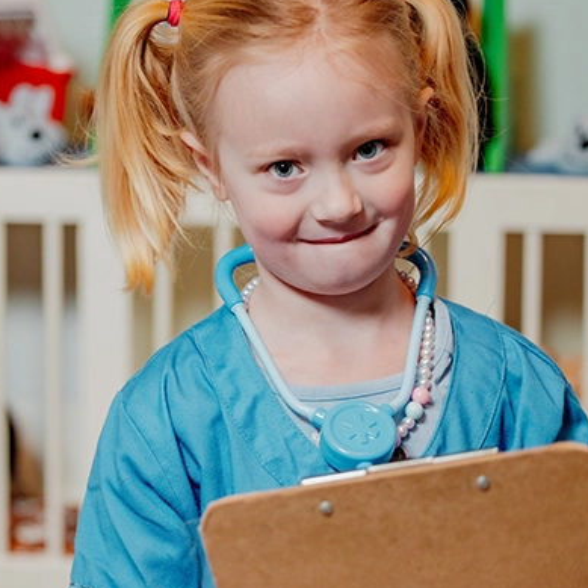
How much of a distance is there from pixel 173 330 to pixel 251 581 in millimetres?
1100

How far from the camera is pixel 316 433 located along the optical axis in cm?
78

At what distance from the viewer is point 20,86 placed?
5.28 feet

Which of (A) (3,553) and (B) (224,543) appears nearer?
(B) (224,543)

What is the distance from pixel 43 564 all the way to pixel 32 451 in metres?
0.31

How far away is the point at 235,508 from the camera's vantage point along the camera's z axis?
2.04 feet

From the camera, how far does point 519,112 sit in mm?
1687

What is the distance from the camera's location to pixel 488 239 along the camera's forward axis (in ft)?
4.71

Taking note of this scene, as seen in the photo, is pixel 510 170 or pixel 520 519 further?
pixel 510 170

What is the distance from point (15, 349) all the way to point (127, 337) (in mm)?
368

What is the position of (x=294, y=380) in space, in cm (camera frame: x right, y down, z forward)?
(0, 6, 80)

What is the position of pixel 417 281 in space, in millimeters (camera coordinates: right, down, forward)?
(94, -9, 899)

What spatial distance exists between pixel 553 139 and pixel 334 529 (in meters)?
1.06

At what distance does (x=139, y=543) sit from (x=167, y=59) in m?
0.34

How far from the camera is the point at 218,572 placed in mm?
632

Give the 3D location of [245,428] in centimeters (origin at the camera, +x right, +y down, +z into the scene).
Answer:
(-3, 9, 78)

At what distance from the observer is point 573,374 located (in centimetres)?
155

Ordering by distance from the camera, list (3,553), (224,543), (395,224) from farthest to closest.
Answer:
(3,553) → (395,224) → (224,543)

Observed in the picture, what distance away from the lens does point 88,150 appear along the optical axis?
61.8 inches

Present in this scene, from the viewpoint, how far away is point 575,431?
0.86 metres

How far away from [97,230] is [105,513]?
74 cm

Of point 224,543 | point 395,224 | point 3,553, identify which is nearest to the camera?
point 224,543

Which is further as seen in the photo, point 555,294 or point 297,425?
point 555,294
